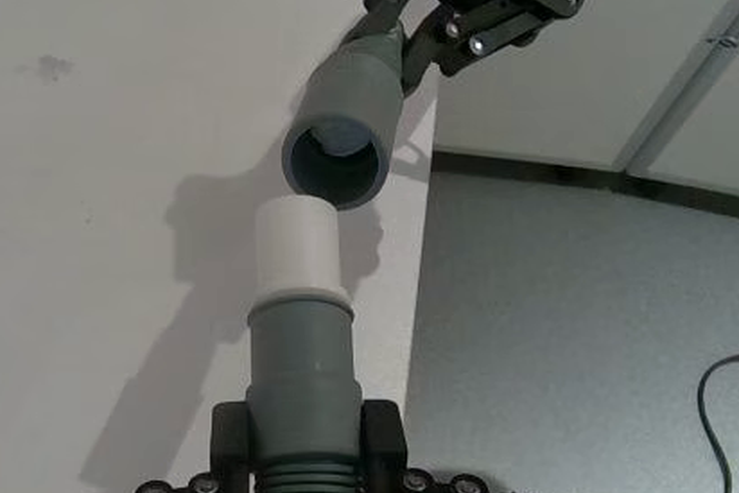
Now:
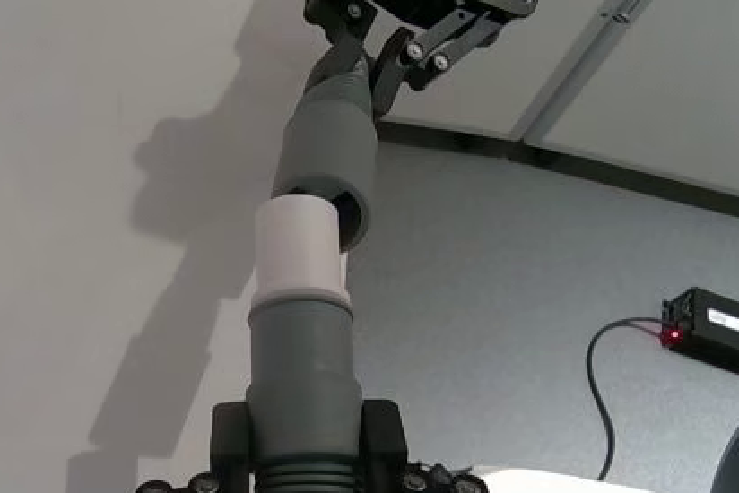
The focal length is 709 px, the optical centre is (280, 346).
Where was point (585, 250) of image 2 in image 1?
[696, 282]
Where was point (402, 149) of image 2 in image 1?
[498, 183]
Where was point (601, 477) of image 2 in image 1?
out of view
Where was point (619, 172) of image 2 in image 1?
[733, 202]
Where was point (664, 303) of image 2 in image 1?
out of view
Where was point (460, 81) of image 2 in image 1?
[557, 114]
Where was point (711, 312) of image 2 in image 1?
out of view
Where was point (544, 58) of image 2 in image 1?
[645, 87]
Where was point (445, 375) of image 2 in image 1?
[544, 408]
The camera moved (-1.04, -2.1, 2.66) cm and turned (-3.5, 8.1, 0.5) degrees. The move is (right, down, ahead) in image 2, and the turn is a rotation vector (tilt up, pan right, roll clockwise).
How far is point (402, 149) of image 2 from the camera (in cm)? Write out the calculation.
In image 1: (498, 183)
Lens distortion: small
Without the rotation = (498, 183) rotated by (3.5, -8.1, -0.5) degrees = (393, 141)
Disparity in x = 393 − 402 = -9 px, too small to triangulate
Estimated depth ≈ 140.9 cm
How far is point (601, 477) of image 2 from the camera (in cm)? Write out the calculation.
In image 1: out of view, so can't triangulate
Estimated depth ≈ 117.7 cm
